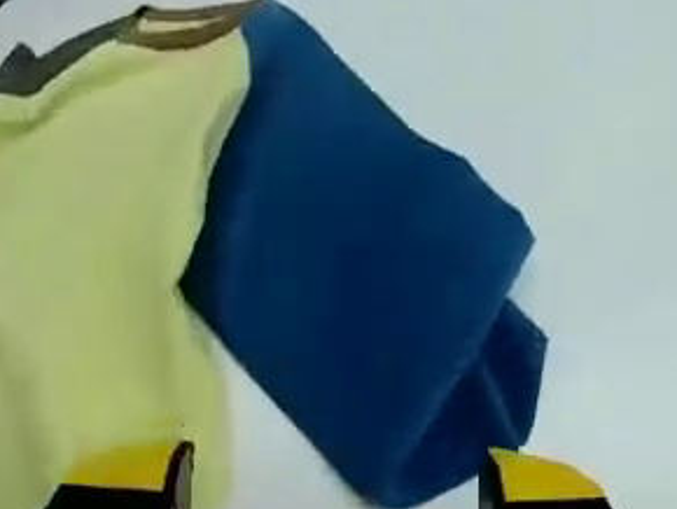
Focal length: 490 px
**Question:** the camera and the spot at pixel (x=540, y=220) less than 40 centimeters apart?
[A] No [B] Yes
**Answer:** [B] Yes

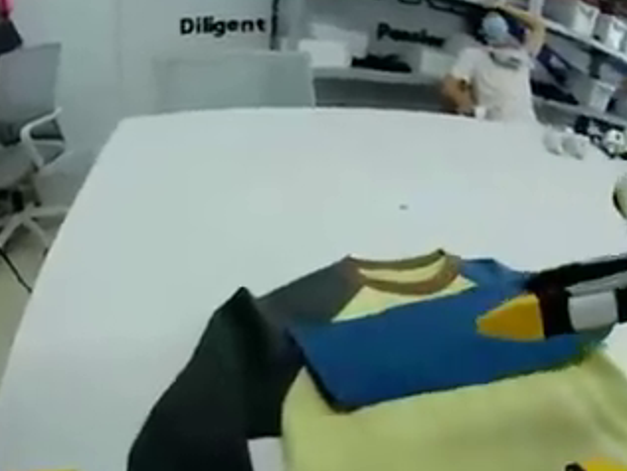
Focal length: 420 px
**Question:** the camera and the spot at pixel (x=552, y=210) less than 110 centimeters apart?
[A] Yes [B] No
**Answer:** [A] Yes

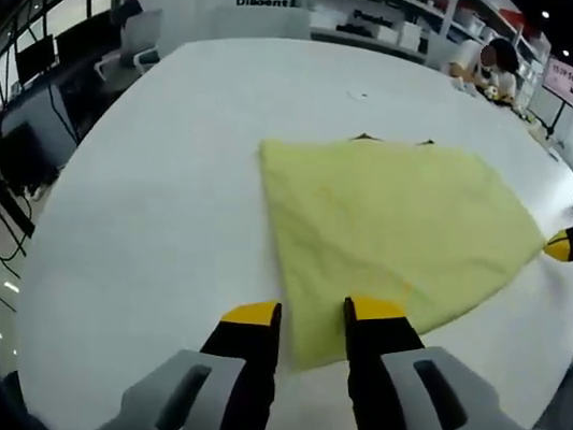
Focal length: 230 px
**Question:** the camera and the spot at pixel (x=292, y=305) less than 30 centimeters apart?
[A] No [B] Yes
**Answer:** [B] Yes

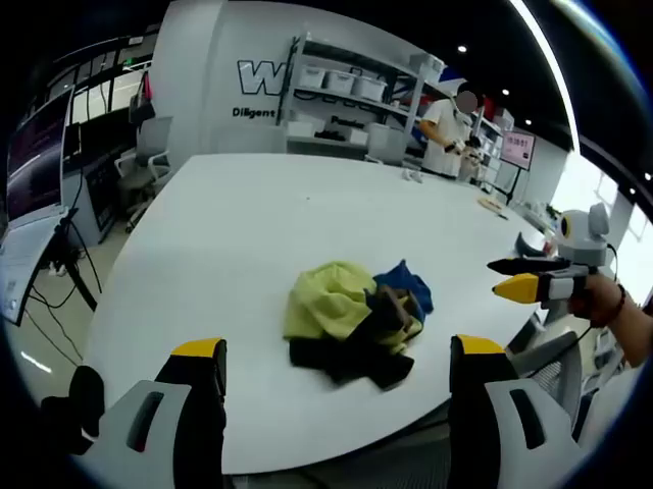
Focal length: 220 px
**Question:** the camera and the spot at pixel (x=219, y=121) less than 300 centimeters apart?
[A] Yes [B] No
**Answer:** [A] Yes

